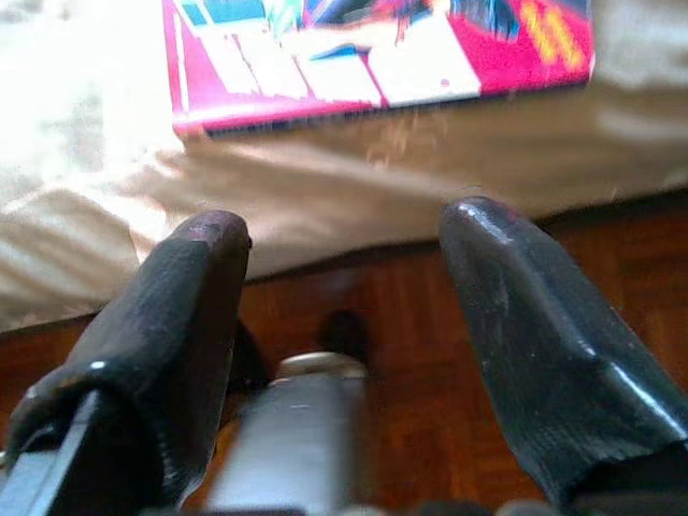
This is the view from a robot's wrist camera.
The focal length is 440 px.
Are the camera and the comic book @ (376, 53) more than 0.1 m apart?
yes
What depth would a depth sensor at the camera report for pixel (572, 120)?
0.245 m
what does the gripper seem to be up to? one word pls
Grasping
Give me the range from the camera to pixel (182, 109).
0.248 m
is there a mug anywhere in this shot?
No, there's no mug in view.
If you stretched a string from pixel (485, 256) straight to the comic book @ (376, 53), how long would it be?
0.193 m
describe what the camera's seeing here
Two dark gripper fingers are open over a wooden floor, facing a shiny beige covered surface with a pink, colourful flat item on it.
